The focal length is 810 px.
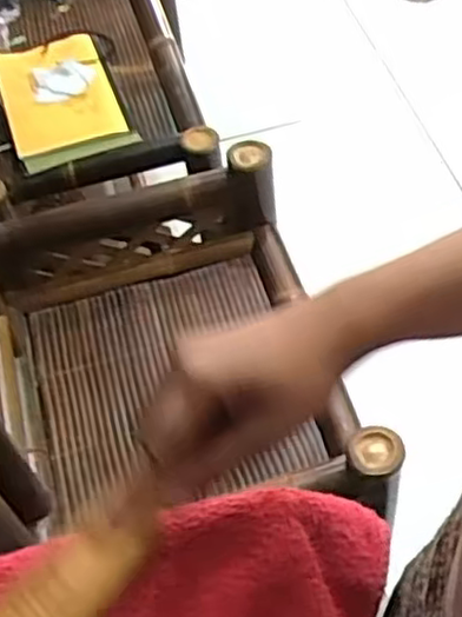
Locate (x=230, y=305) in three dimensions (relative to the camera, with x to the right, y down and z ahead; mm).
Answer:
(0, -5, 1255)

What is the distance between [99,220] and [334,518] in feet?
2.706

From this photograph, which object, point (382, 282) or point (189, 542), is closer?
point (382, 282)

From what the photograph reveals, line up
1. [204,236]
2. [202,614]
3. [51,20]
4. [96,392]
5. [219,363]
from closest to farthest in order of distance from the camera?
[219,363]
[202,614]
[96,392]
[204,236]
[51,20]

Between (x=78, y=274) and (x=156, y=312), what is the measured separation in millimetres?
135

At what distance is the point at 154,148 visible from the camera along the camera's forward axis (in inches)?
54.03

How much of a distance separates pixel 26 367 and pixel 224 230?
37.4 cm

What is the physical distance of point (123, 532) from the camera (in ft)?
1.205

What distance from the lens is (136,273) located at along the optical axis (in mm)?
1268

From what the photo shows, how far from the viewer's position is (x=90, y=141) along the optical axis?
1.383m

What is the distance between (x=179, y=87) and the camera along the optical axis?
1.394m

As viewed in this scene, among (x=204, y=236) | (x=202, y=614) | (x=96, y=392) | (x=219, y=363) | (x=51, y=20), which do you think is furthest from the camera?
(x=51, y=20)

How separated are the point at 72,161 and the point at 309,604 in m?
1.058

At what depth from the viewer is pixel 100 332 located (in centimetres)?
123.4

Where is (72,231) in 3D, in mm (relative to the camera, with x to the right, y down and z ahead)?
(-231, -114, 1214)

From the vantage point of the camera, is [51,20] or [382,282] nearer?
[382,282]

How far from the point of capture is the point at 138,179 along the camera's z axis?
4.546 feet

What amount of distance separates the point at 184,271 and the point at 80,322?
0.575 feet

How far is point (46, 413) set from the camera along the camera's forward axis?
3.712 ft

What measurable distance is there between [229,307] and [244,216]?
0.152 metres

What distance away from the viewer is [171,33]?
5.025 ft

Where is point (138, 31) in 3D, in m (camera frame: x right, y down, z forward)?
(-0.173, -0.525, 1.553)

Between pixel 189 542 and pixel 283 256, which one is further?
pixel 283 256
